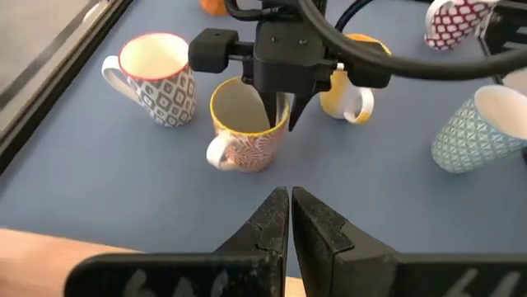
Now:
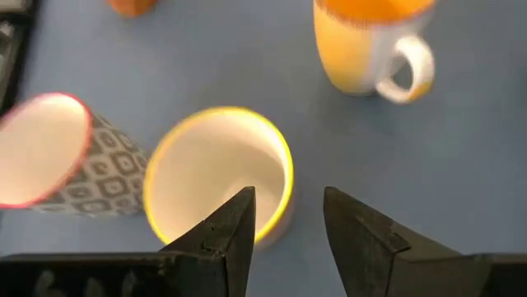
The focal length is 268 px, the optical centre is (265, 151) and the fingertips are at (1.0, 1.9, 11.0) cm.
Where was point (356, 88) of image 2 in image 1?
[334, 114]
